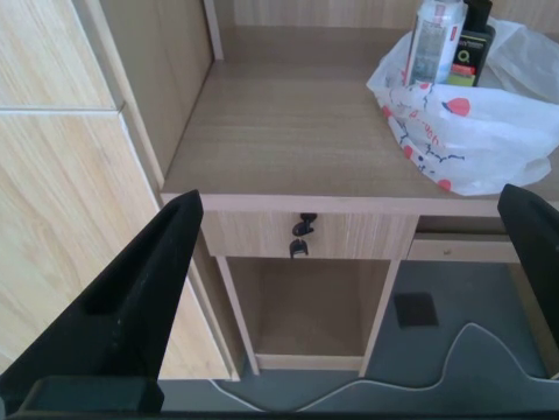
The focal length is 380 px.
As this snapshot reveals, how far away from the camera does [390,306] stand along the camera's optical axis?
1.106 metres

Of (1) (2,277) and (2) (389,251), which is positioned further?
(1) (2,277)

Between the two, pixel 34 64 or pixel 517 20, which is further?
pixel 517 20

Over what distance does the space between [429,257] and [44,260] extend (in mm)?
581

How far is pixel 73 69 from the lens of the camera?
0.366 m

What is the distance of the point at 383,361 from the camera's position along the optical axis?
3.325 ft

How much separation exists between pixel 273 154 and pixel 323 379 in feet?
2.358

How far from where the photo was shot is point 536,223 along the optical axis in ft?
0.329

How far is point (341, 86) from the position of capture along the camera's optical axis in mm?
613

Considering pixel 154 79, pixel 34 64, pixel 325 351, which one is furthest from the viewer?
pixel 325 351

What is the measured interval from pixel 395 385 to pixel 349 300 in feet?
0.829

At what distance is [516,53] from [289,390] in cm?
88.8

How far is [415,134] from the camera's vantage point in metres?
0.465

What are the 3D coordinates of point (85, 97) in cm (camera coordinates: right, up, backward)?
(-18.5, 10.8, -38.7)

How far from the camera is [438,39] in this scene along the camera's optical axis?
43.5 cm

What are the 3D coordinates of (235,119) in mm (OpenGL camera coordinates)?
(-61, 130, -565)

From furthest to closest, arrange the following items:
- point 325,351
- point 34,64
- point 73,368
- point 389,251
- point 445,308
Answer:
point 445,308, point 325,351, point 389,251, point 34,64, point 73,368

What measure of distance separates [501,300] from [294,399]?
67.4 centimetres

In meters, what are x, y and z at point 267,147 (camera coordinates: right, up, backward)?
(-0.015, 0.083, -0.520)

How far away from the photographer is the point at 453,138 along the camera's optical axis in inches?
16.16

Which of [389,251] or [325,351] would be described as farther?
[325,351]

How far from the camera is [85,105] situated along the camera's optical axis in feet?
1.292

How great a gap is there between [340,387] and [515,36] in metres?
0.863
